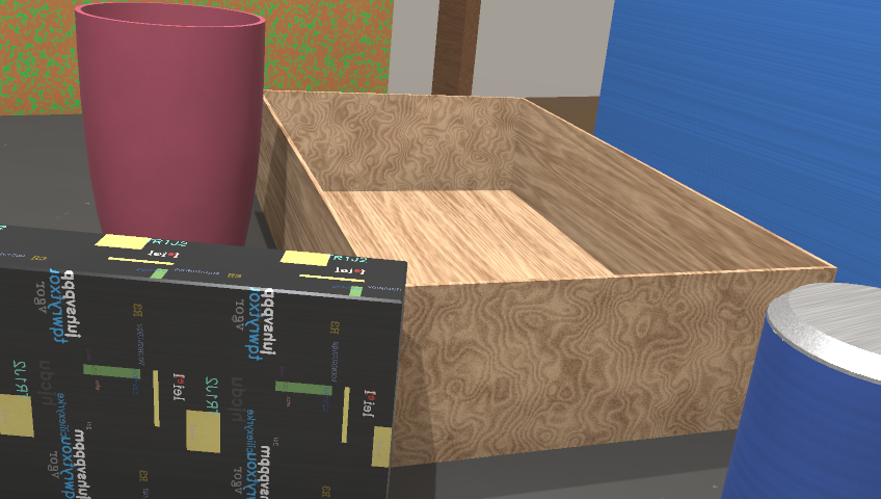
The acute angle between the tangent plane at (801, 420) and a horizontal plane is 90 deg.
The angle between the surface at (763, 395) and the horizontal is 90 deg.
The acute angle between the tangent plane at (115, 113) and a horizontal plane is 88 deg.
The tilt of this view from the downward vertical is 69 deg.
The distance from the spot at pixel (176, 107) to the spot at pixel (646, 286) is 0.246 meters.
